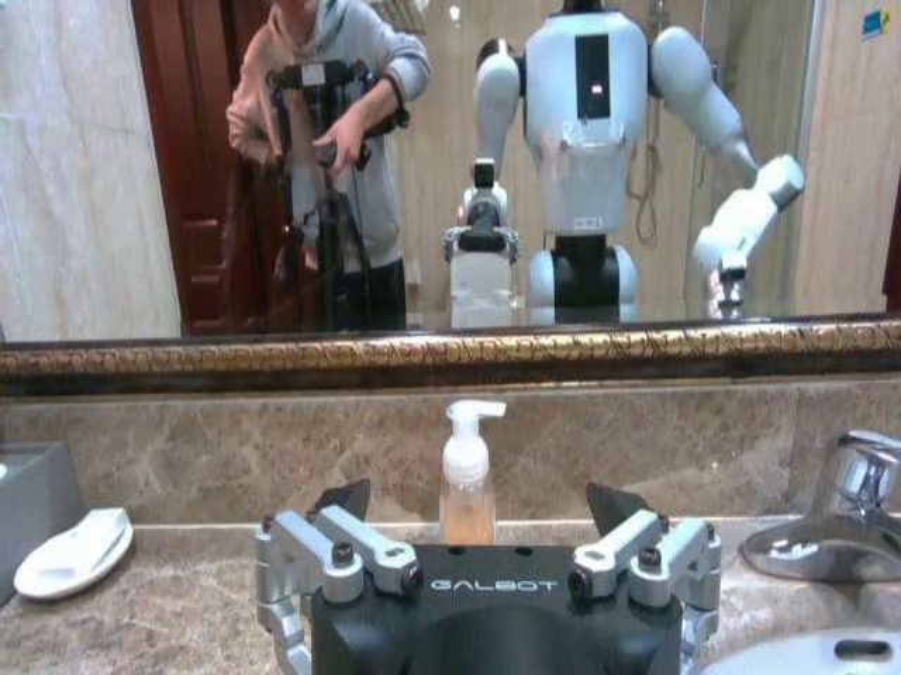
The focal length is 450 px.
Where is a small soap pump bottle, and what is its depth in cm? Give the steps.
Location: (468, 495)
Edge pixels: (443, 471), (489, 474)
Apparent size = √((489 − 443)² + (474 − 471)²) = 46 px
Real size ≈ 4.1 cm
Depth = focal length × real size / apparent size = 450 × 4.1 / 46 = 40.1 cm
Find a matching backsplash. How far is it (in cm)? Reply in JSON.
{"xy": [711, 449], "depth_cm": 48.6}
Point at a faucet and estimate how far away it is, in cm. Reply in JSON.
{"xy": [846, 542], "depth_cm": 39.8}
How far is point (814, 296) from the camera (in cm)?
182.5
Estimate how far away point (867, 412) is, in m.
0.47
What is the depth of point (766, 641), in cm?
38.9
